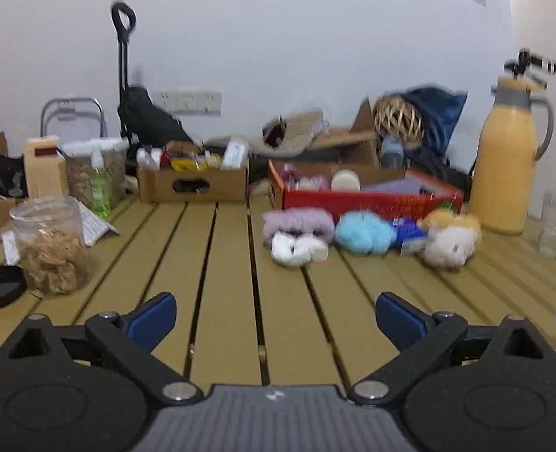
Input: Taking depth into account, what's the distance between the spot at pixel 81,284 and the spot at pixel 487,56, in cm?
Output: The spot at pixel 487,56 lies at a distance from the spot at pixel 81,284 of about 171.3 cm.
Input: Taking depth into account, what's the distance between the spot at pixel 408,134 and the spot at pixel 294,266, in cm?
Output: The spot at pixel 294,266 lies at a distance from the spot at pixel 408,134 of about 89.3 cm.
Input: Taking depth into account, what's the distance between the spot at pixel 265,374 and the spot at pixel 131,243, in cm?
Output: The spot at pixel 131,243 lies at a distance from the spot at pixel 265,374 of about 29.6 cm.
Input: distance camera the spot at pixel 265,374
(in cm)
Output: In camera coordinates, the spot at pixel 265,374 has a depth of 23.8 cm.
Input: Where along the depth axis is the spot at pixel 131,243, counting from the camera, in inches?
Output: The spot at pixel 131,243 has a depth from the camera of 17.2 in.
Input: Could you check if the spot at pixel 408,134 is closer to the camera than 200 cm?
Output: yep
